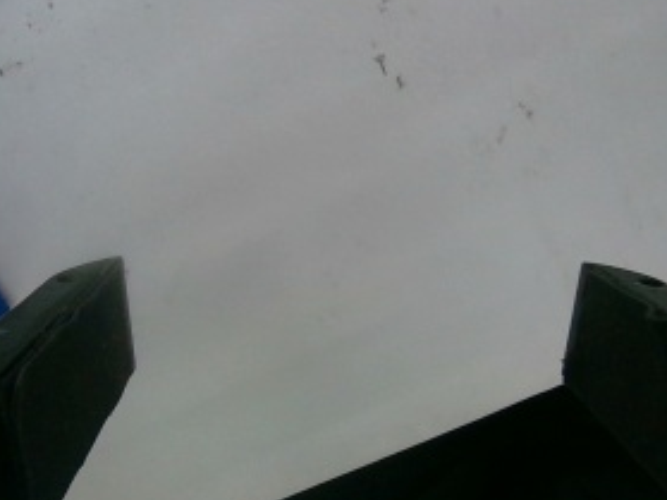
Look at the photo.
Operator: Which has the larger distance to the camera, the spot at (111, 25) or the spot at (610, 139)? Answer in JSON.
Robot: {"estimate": "spot at (610, 139)"}
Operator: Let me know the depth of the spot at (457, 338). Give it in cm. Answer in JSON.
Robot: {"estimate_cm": 23.4}
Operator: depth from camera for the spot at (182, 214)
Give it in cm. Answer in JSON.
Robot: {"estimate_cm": 20.9}
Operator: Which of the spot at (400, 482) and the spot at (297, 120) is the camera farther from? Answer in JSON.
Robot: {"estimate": "spot at (400, 482)"}
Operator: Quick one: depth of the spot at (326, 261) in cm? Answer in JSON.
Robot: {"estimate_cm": 22.0}
